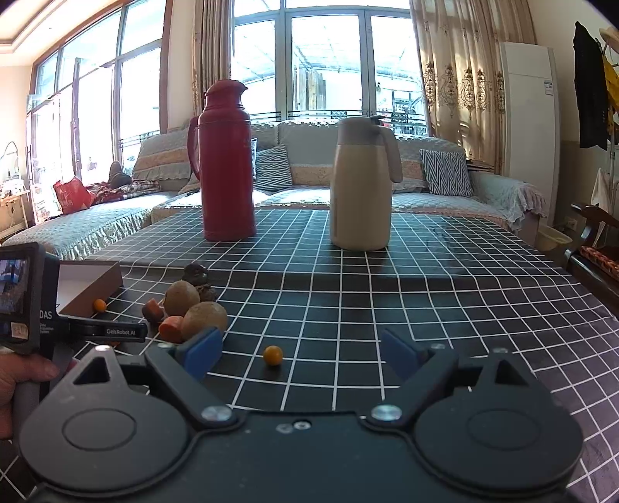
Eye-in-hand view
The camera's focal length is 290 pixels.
Tell me which of the spot at pixel <450, 122> and the spot at pixel <318, 264> is more distant from the lens. spot at pixel <450, 122>
Need depth of the spot at pixel <187, 214> from the camera. Measure in cm. Just the number. 96
the camera and the spot at pixel <469, 188> less than 400cm apart? Answer yes or no. yes
